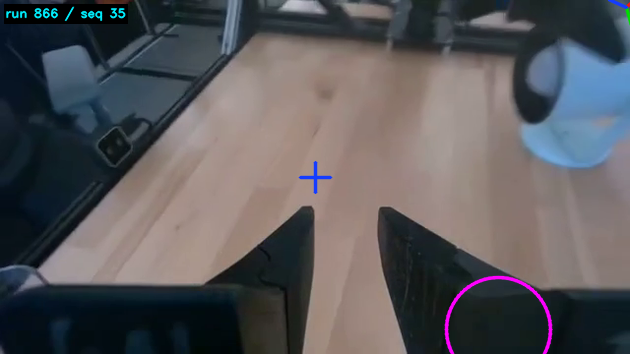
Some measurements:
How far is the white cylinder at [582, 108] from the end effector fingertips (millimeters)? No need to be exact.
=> About 370 mm
